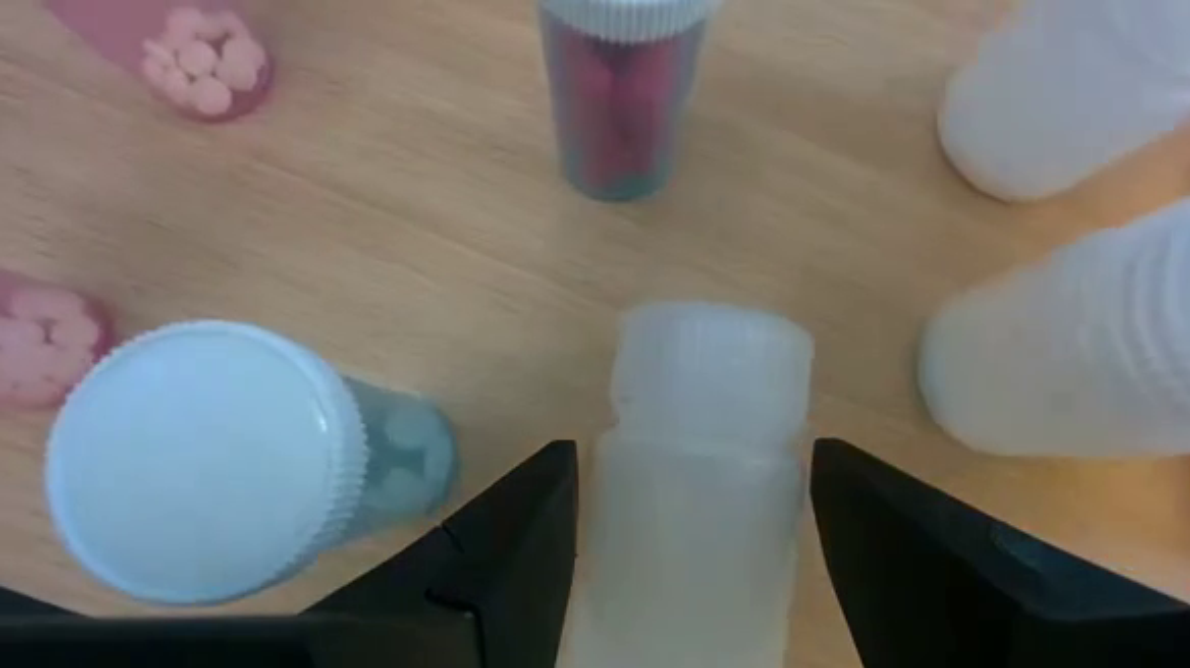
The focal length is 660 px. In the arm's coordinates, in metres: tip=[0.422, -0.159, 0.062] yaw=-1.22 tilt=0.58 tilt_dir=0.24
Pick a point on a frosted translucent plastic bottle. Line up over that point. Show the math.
Frosted translucent plastic bottle: at (683, 512)
Going straight down, the gripper lands at: (710, 476)
Gap right in the image ≈ -0.006 m
Gap up in the image ≈ -0.006 m
Image right, in the arm's axes = (cos(yaw), sin(yaw)) = (cos(-1.22), sin(-1.22)) = (0.344, -0.939)
Image up, in the arm's axes = (-sin(yaw), cos(yaw)) = (0.939, 0.344)
Move = gap right · image right + gap up · image up = -0.006 · (0.344, -0.939) + (-0.006) · (0.939, 0.344) = (-0.008, 0.004) m
Target = tip + move = (0.422, -0.159) + (-0.008, 0.004) = (0.414, -0.155) m
Length of the move = √((-0.008)² + 0.004²) = 0.009 m
Lined up to begin with (within 0.02 m)? 0.009 < 0.02, so yes
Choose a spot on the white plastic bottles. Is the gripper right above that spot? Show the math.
White plastic bottles: at (1121, 355)
Going straight down, the gripper lands at: (710, 476)
Gap right in the image ≈ 0.044 m
Gap up in the image ≈ 0.012 m
Image right, in the arm's axes = (cos(yaw), sin(yaw)) = (cos(-1.22), sin(-1.22)) = (0.344, -0.939)
Image up, in the arm's axes = (-sin(yaw), cos(yaw)) = (0.939, 0.344)
Move = gap right · image right + gap up · image up = 0.044 · (0.344, -0.939) + 0.012 · (0.939, 0.344) = (0.026, -0.037) m
Target = tip + move = (0.422, -0.159) + (0.026, -0.037) = (0.448, -0.196) m
Length of the move = √(0.026² + (-0.037)²) = 0.045 m
Lined up (within 0.02 m)? 0.045 ≥ 0.02, so no
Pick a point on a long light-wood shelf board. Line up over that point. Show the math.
Long light-wood shelf board: at (410, 227)
Going straight down, the gripper lands at: (710, 476)
Gap right in the image ≈ -0.056 m
Gap up in the image ≈ 0.048 m
Image right, in the arm's axes = (cos(yaw), sin(yaw)) = (cos(-1.22), sin(-1.22)) = (0.344, -0.939)
Image up, in the arm's axes = (-sin(yaw), cos(yaw)) = (0.939, 0.344)
Move = gap right · image right + gap up · image up = -0.056 · (0.344, -0.939) + 0.048 · (0.939, 0.344) = (0.026, 0.069) m
Target = tip + move = (0.422, -0.159) + (0.026, 0.069) = (0.448, -0.090) m
Length of the move = √(0.026² + 0.069²) = 0.074 m
Lined up to begin with (within 0.02 m)? 0.074 ≥ 0.02, so no
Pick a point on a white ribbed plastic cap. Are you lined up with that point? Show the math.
White ribbed plastic cap: at (194, 459)
Going straight down, the gripper lands at: (710, 476)
Gap right in the image ≈ -0.057 m
Gap up in the image ≈ -0.002 m
Image right, in the arm's axes = (cos(yaw), sin(yaw)) = (cos(-1.22), sin(-1.22)) = (0.344, -0.939)
Image up, in the arm's axes = (-sin(yaw), cos(yaw)) = (0.939, 0.344)
Move = gap right · image right + gap up · image up = -0.057 · (0.344, -0.939) + (-0.002) · (0.939, 0.344) = (-0.021, 0.053) m
Target = tip + move = (0.422, -0.159) + (-0.021, 0.053) = (0.401, -0.106) m
Length of the move = √((-0.021)² + 0.053²) = 0.057 m
Lined up (within 0.02 m)? 0.057 ≥ 0.02, so no
